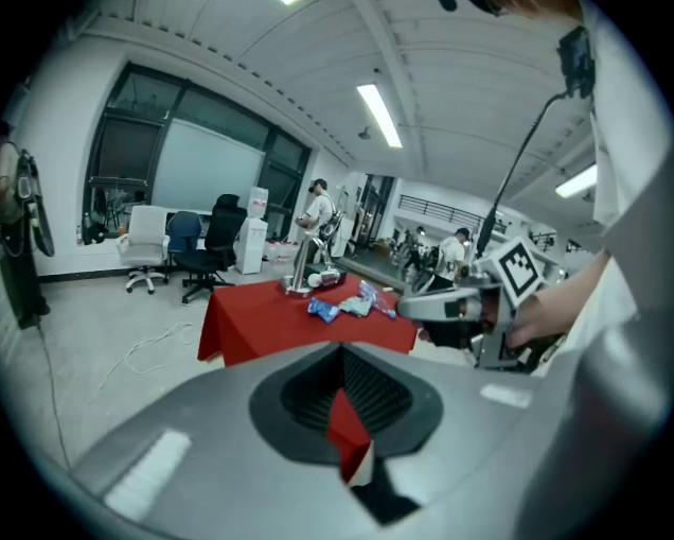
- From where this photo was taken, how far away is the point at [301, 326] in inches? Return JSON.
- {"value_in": 18.1}
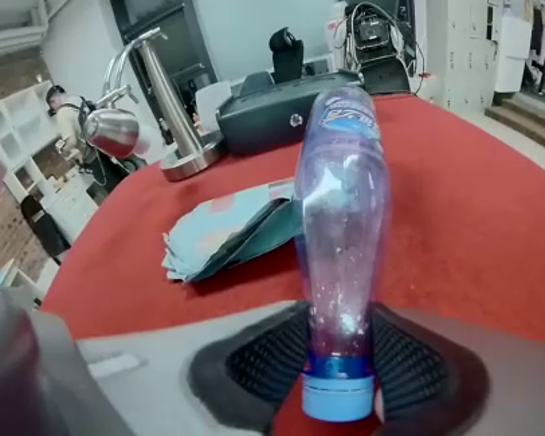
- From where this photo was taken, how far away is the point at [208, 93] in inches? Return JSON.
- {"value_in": 80.9}
